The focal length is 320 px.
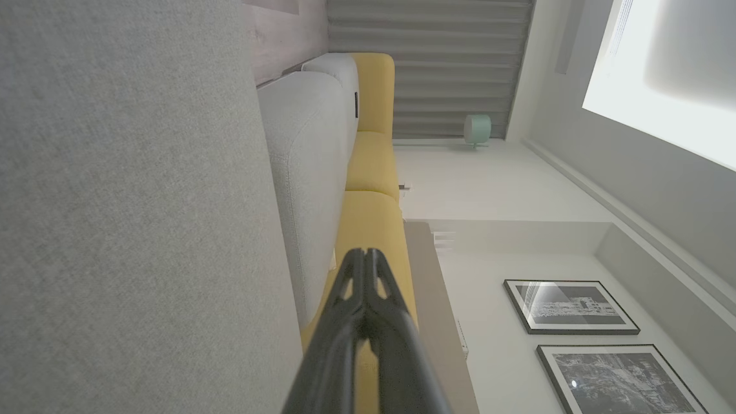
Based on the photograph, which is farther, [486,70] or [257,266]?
[486,70]

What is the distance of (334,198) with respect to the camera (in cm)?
114.1

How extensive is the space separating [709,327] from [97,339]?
224.4 cm

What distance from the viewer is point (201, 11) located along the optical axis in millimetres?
240

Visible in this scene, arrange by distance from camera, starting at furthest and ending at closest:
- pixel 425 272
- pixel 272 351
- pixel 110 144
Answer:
pixel 425 272 → pixel 272 351 → pixel 110 144

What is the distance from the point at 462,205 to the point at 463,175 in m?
0.599

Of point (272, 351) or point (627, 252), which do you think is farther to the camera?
point (627, 252)

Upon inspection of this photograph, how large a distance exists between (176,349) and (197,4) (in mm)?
244

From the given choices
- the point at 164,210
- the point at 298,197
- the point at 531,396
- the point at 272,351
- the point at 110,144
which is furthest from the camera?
the point at 531,396

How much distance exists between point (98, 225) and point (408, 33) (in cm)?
381.9

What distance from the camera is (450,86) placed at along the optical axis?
3688 mm

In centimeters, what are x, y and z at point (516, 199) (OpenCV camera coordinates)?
(115.1, -5.9, 247.9)

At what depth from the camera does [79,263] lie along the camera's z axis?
13.1cm

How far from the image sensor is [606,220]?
2.182 m

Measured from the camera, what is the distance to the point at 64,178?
0.413 feet

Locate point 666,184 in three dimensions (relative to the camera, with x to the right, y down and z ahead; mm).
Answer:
(1927, -149, 2009)

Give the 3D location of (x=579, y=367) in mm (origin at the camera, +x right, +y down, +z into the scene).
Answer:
(1005, 759, 1429)

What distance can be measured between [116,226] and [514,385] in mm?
1655

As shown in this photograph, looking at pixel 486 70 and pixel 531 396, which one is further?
pixel 486 70

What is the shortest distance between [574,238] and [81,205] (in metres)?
2.634

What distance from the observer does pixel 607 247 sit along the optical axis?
7.081 feet

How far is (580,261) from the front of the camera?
219.4 centimetres

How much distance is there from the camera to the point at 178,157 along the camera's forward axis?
0.663ft
